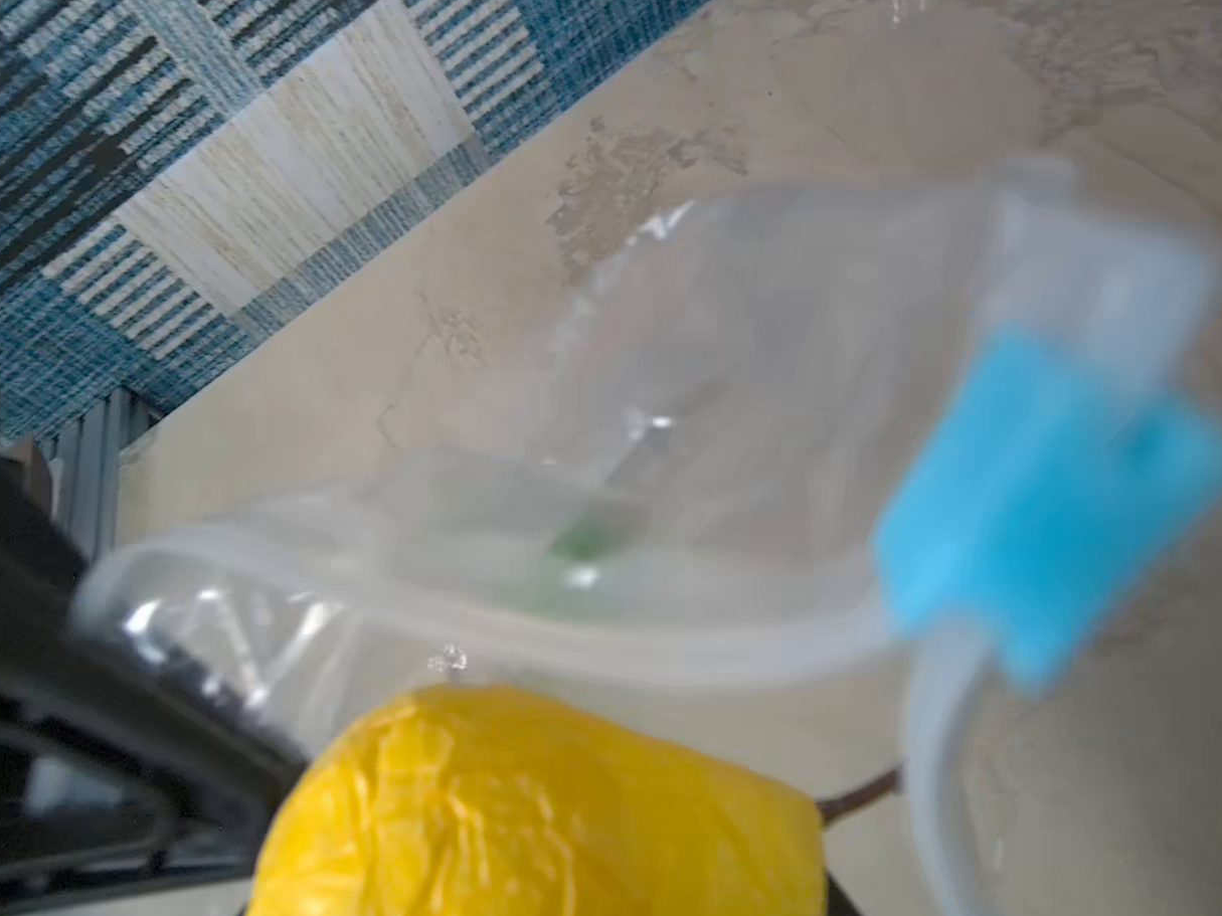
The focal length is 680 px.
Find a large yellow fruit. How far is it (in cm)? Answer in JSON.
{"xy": [539, 892], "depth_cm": 5.7}
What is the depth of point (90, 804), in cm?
9.3
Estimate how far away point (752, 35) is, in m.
0.426
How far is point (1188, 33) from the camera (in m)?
0.296
